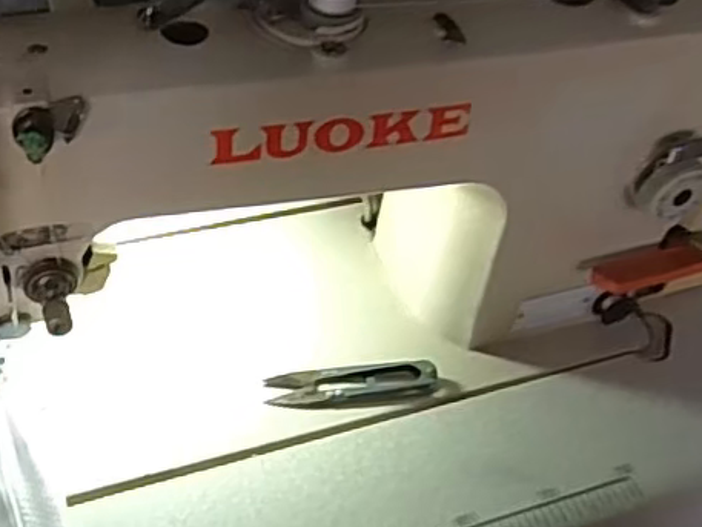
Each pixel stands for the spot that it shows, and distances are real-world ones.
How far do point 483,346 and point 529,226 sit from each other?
91 mm

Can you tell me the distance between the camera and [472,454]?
50.4 centimetres

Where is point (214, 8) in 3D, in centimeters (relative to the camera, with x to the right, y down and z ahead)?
(-6.4, -12.0, 38.8)

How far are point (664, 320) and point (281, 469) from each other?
28.6 centimetres

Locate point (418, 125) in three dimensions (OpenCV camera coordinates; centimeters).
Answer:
(3.1, -6.6, 40.4)

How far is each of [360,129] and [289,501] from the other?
20.5cm

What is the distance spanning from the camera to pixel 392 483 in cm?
48.4

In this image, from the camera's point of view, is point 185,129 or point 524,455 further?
point 524,455

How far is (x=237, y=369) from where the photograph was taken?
530 millimetres

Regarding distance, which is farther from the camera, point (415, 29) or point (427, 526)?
point (427, 526)

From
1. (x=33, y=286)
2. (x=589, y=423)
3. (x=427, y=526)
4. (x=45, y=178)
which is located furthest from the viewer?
(x=589, y=423)

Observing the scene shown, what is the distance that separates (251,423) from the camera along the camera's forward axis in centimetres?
49.5

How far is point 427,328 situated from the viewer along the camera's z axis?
563 mm

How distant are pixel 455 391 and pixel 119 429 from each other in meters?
0.200

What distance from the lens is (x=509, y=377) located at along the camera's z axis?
56.5cm

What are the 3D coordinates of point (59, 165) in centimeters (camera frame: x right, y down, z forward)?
(-12.2, -4.1, 34.5)

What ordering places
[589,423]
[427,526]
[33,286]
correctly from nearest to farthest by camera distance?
[33,286]
[427,526]
[589,423]

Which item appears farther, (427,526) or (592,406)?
(592,406)

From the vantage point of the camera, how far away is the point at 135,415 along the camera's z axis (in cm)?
48.4

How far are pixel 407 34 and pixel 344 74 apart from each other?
3.9 centimetres

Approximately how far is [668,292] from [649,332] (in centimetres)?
3.4

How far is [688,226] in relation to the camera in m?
0.554

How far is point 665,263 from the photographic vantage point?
542 mm
